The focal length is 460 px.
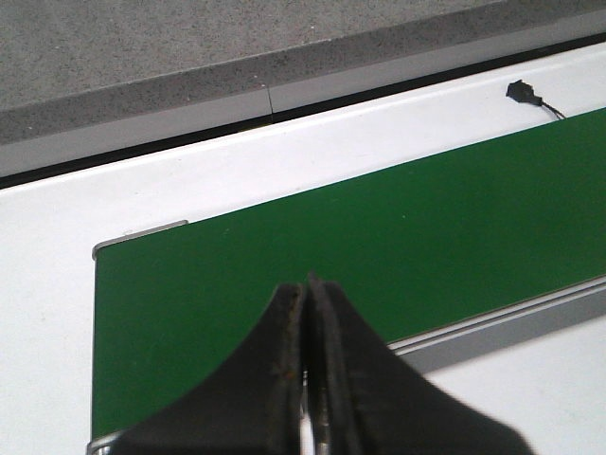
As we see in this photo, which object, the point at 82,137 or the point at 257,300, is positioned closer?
the point at 257,300

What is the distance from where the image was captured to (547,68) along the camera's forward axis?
0.583 meters

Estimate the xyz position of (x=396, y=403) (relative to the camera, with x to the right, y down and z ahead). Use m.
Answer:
(0.013, 0.027, 0.064)

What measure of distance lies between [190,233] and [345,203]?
12.9 centimetres

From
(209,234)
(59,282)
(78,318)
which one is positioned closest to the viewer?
(209,234)

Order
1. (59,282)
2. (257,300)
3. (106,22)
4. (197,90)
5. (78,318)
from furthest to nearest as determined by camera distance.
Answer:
(106,22), (197,90), (59,282), (78,318), (257,300)

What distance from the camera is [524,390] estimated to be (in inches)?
13.24

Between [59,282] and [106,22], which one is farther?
[106,22]

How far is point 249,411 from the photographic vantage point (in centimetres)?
6.2

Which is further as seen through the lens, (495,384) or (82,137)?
(82,137)

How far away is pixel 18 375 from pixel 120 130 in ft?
0.887

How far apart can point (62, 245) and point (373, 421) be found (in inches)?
19.07

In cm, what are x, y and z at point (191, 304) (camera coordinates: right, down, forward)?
(-8.1, 7.1, 33.7)

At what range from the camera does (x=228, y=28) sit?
1.767 feet

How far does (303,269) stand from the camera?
0.347m

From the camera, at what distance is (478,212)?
0.362 metres

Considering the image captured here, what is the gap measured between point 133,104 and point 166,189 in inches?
3.80

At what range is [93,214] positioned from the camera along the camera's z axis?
19.58 inches

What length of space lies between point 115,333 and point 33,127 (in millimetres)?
285

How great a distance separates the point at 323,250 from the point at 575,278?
0.570 ft

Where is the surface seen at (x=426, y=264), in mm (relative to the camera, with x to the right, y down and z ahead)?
(89, 42, 337)

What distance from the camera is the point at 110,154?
0.555 meters

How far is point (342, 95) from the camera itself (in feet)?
1.895
